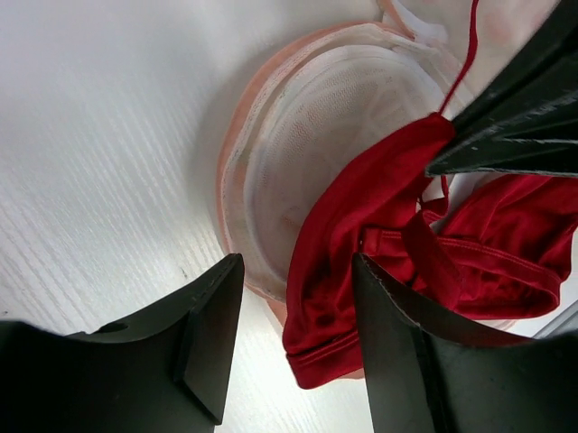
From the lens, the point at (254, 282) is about 20 centimeters away.
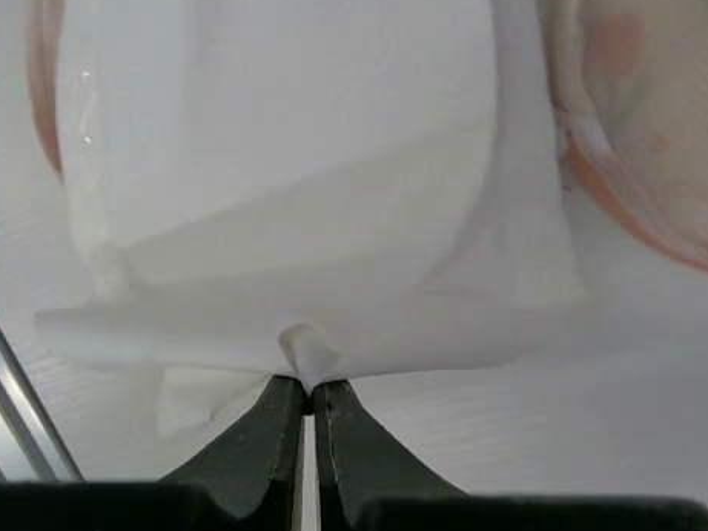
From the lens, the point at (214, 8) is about 18 centimeters away.
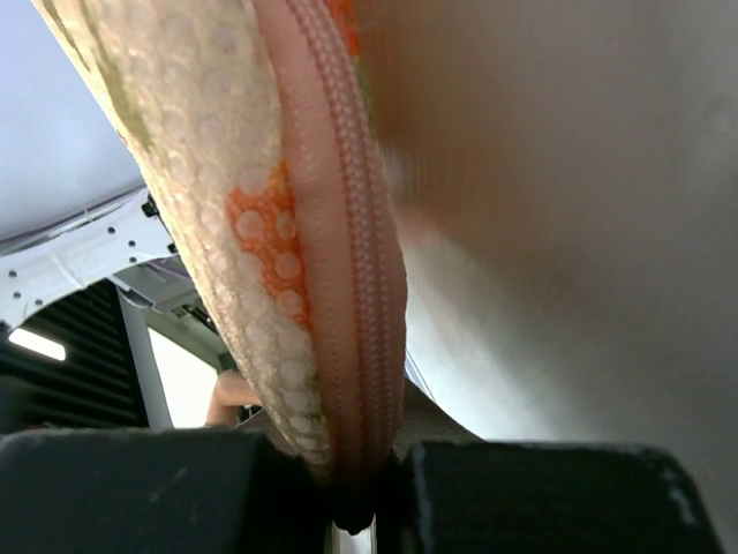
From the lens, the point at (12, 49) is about 56 centimeters away.
